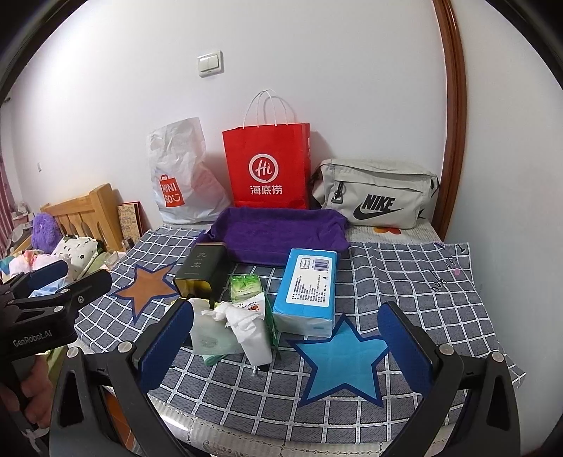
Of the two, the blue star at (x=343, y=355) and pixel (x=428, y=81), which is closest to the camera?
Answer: blue star at (x=343, y=355)
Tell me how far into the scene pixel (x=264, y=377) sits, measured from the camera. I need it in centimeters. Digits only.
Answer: 26.3
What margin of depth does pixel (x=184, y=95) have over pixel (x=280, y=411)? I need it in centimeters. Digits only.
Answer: 36.7
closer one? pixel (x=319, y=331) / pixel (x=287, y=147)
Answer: pixel (x=319, y=331)
